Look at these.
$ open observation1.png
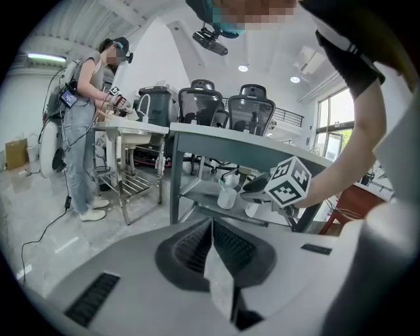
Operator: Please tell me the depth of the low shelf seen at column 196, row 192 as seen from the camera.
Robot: About 561 mm
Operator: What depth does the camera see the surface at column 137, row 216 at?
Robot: About 715 mm
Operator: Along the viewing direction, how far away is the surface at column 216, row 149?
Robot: About 354 mm
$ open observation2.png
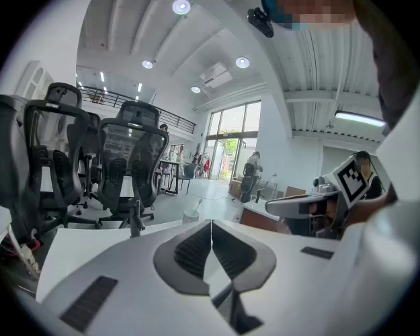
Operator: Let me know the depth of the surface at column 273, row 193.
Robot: About 2840 mm
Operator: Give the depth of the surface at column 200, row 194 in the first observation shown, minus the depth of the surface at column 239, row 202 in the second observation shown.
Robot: -2136 mm
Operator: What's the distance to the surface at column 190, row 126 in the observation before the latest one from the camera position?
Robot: About 345 mm
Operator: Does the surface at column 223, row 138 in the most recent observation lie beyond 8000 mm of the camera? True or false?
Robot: False
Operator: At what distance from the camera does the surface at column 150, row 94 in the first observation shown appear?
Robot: About 887 mm
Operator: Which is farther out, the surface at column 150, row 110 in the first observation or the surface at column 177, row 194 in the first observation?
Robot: The surface at column 150, row 110 in the first observation
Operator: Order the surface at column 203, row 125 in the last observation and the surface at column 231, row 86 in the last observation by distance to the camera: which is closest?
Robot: The surface at column 231, row 86 in the last observation
